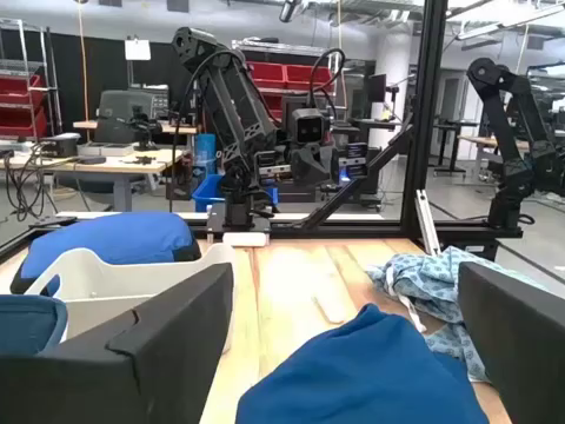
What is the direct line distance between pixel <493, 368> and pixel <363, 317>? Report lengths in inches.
Approximately 9.1 inches.

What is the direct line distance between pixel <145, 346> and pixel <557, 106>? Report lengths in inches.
Approximately 240.4 inches.

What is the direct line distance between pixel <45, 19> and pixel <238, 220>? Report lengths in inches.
Approximately 184.5 inches.

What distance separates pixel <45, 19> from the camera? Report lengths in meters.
4.233 meters or so.

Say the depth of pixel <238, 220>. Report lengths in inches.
Roughly 30.6 inches.

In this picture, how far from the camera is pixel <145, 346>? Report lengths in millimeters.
Maybe 63 millimeters.

